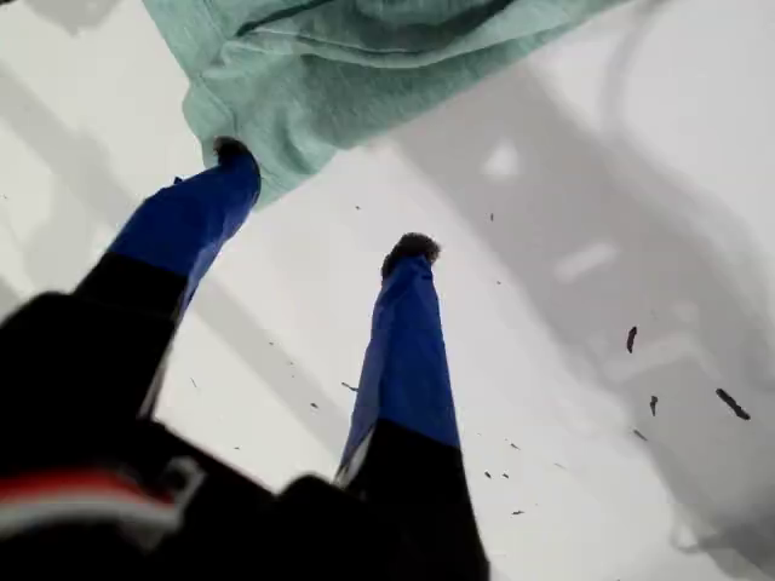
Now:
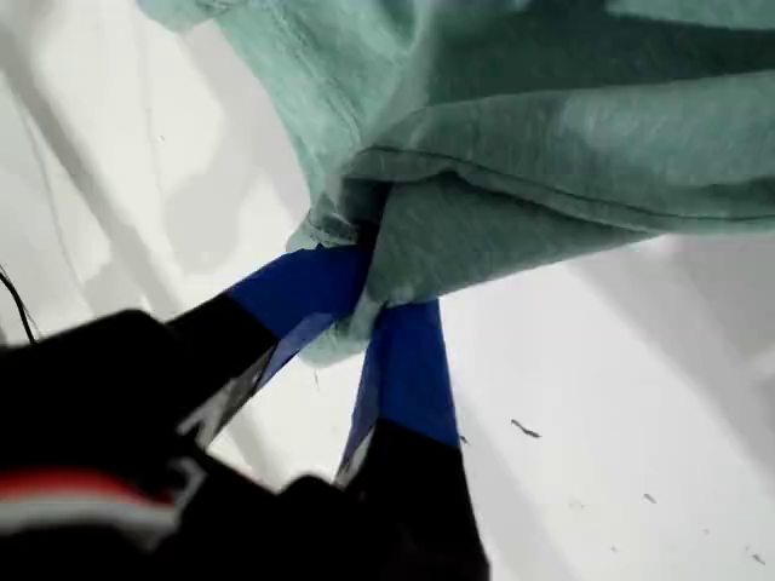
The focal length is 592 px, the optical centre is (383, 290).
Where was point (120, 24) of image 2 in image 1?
out of view
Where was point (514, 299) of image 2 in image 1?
[303, 274]
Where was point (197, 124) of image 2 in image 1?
[31, 176]
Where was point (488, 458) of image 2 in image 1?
[326, 402]
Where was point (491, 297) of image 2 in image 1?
[288, 275]
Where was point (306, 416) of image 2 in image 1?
[188, 406]
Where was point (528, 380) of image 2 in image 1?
[332, 334]
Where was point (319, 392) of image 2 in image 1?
[191, 383]
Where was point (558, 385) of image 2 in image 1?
[352, 332]
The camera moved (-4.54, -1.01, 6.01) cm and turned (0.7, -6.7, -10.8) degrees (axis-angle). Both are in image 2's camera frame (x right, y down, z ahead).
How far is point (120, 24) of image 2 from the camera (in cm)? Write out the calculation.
In image 1: out of view, so can't triangulate
Depth ≈ 24.8 cm
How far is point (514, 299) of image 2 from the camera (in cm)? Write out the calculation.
In image 1: (303, 274)
Lens distortion: small
With the camera's turn undone = (303, 274) rotated by (-0.7, 6.7, 10.8) degrees = (376, 273)
Disparity in x = 376 − 514 = -138 px
Pixels from centre = 376 − 383 = -7 px
Depth = (focal length × move right − pixels from centre × move ahead) / disparity = (592 × (-4.54) − (-7) × 6.01) / (-138) = (-2687.68 − (-42.07)) / (-138) = -2645.61 / (-138) = 19.2 cm
